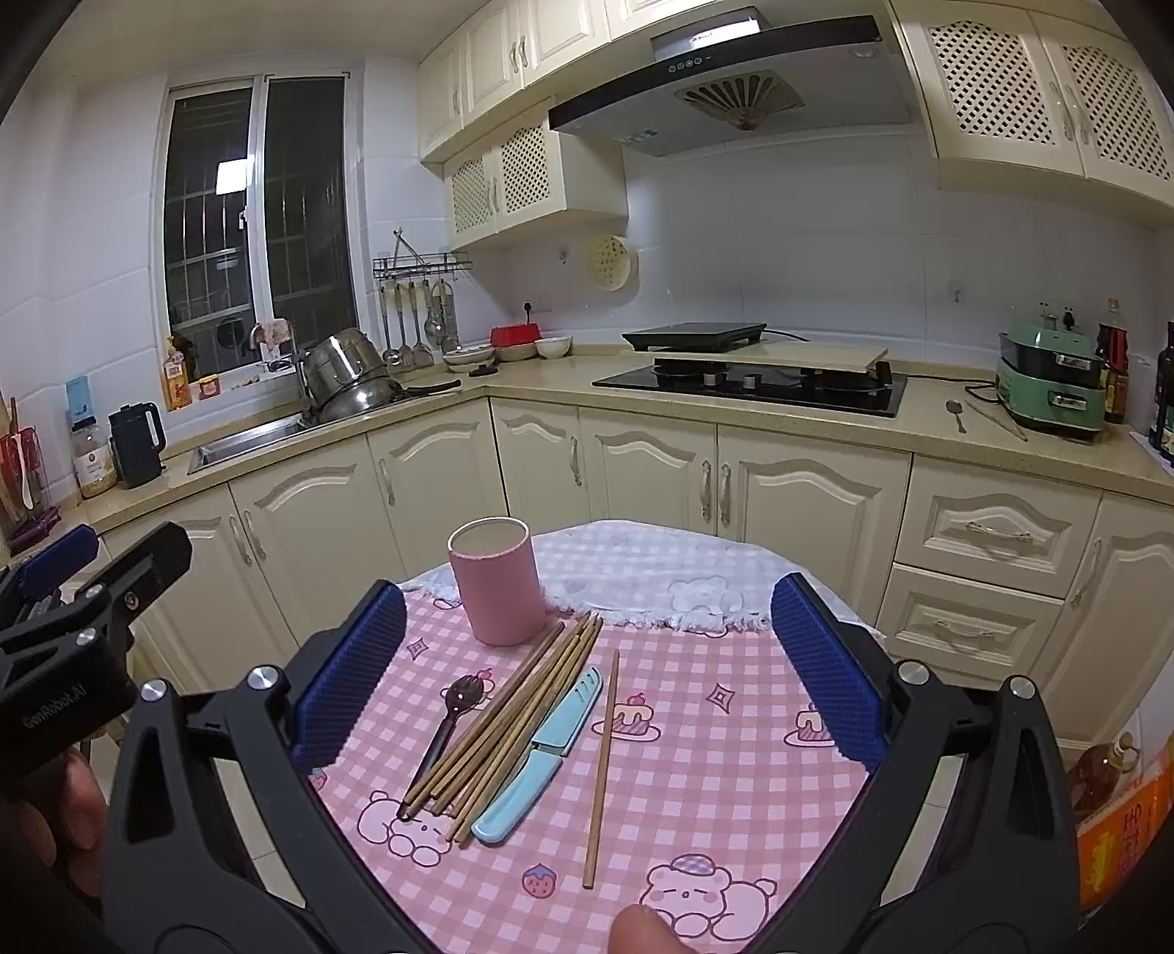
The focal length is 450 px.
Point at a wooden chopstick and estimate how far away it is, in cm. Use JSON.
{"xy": [548, 637], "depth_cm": 42.3}
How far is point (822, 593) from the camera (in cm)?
42.4
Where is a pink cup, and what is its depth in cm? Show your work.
Pixel: (495, 604)
Opposite edges: (458, 590), (537, 574)
Apparent span = sqrt((537 - 458)^2 + (590 - 574)^2) = 81 px
Real span: about 7.7 cm
Distance from the camera = focal length * real span / apparent span = 450 * 7.7 / 81 = 42.8 cm
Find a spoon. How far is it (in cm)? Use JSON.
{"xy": [467, 690], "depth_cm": 36.2}
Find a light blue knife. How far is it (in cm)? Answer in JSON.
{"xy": [552, 743], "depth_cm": 29.5}
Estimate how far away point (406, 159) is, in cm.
155.0
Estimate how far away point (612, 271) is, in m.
1.623
